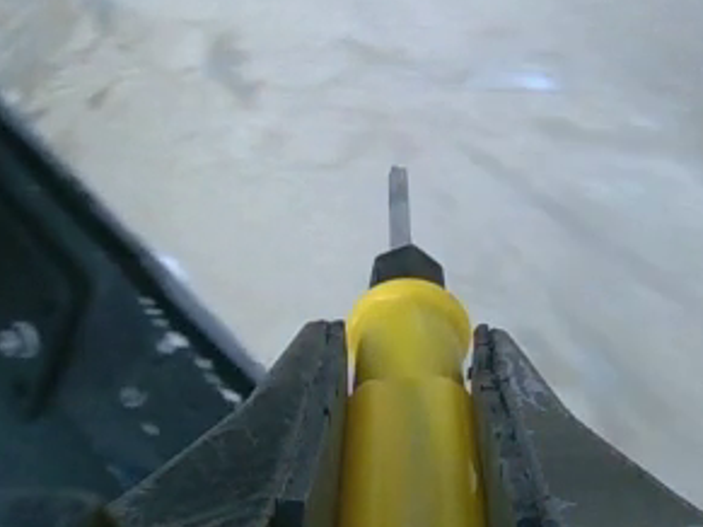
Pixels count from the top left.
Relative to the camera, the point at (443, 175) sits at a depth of 25.5 centimetres.
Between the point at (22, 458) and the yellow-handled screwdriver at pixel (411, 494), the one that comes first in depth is the yellow-handled screwdriver at pixel (411, 494).
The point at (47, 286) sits 36.4 centimetres from the camera.
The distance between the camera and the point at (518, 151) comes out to 24.0 centimetres.
